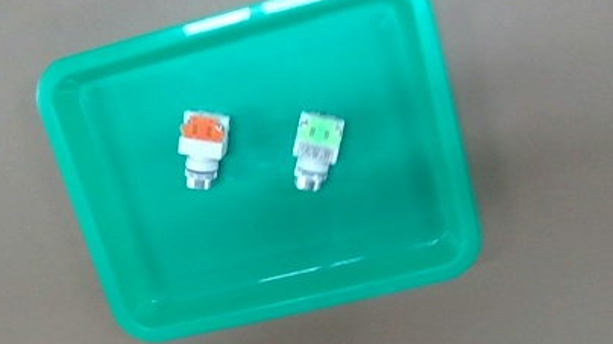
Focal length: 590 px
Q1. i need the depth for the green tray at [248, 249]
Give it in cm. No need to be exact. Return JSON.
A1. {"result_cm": 54}

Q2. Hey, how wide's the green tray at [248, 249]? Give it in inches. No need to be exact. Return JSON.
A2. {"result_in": 13}

